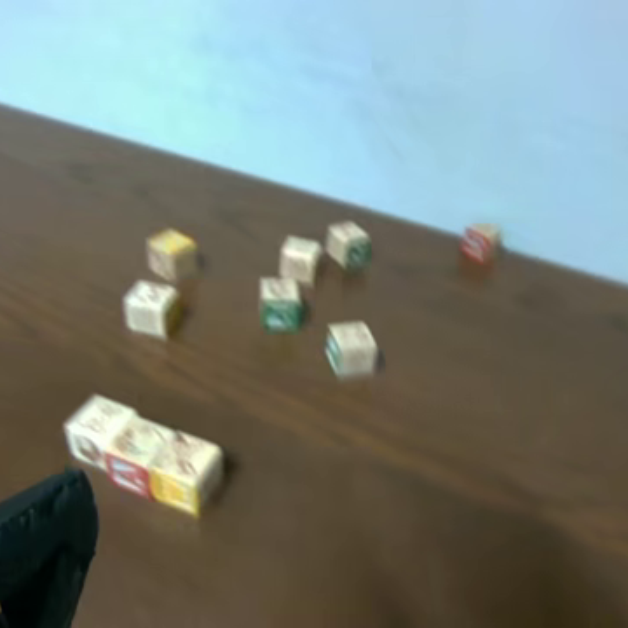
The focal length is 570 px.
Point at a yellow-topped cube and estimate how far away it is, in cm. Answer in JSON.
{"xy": [171, 246], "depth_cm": 49.6}
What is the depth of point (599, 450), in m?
0.42
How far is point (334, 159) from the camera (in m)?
0.65
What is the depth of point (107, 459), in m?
0.33
